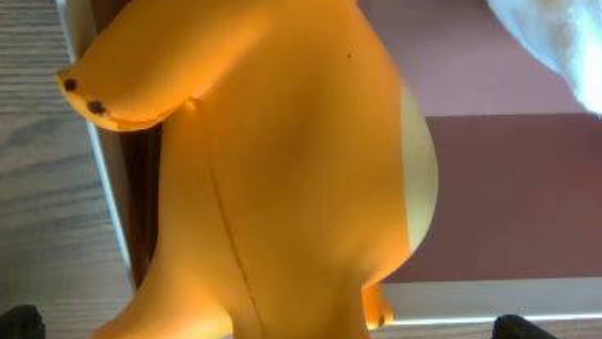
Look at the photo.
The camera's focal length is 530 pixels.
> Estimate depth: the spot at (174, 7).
roughly 8.9 cm
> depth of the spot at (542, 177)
roughly 19.3 cm
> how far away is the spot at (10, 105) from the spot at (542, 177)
roughly 19.8 cm
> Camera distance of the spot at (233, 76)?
roughly 9.3 cm
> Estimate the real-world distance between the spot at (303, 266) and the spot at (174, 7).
roughly 4.9 cm
